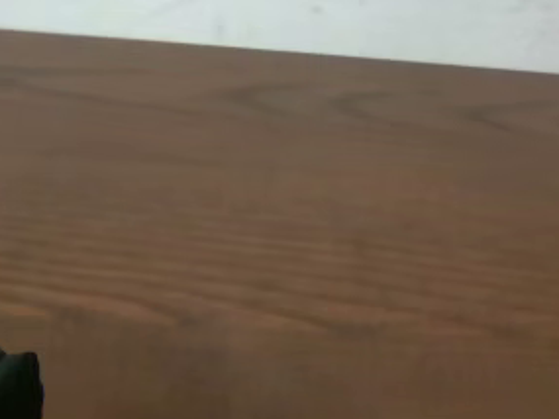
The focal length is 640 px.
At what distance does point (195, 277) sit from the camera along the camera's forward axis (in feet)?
1.159

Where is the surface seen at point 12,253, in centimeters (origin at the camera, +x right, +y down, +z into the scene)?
(-14.4, 2.3, 36.2)

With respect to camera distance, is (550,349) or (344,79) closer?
(550,349)

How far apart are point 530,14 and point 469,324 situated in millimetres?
364

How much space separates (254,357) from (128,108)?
0.862ft

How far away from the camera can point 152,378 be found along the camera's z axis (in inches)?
11.79

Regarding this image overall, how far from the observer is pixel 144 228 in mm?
384

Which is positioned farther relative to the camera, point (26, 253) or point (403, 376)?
point (26, 253)

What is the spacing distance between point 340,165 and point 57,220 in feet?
0.615

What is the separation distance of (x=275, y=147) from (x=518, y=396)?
0.798 feet

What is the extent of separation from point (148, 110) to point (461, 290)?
0.913 ft

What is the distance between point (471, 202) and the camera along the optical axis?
42.2 cm

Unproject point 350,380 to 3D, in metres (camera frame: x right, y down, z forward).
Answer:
(0.033, 0.079, 0.301)

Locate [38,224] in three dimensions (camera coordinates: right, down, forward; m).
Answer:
(-0.139, 0.008, 0.383)

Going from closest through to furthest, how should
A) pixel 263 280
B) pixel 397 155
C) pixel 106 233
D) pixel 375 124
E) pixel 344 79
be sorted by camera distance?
pixel 263 280 < pixel 106 233 < pixel 397 155 < pixel 375 124 < pixel 344 79

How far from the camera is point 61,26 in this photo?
0.606 metres

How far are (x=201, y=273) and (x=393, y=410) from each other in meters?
0.128

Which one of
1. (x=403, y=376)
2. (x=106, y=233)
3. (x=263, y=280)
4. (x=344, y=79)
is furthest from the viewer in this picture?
(x=344, y=79)

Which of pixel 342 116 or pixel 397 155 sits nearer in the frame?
pixel 397 155

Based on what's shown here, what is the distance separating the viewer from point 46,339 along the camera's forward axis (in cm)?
31.5

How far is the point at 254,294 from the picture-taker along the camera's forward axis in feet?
1.128

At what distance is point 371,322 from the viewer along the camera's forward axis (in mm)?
331

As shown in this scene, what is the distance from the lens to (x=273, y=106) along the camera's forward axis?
516 mm
